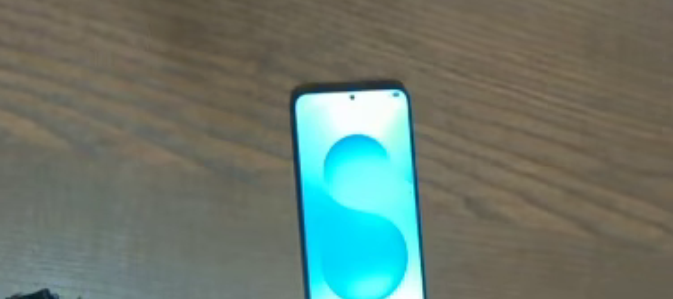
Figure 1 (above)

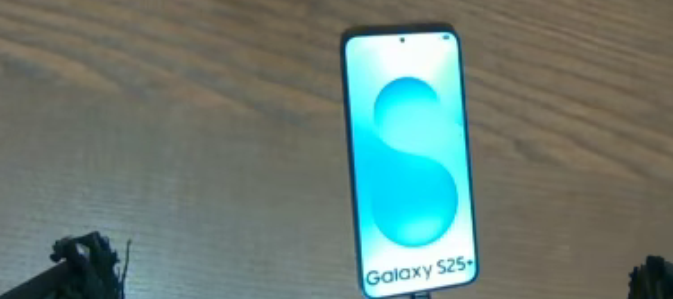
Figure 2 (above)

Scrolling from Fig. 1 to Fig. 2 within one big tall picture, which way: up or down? Down.
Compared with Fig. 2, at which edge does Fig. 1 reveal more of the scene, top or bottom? Top.
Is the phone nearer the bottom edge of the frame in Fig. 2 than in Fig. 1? No.
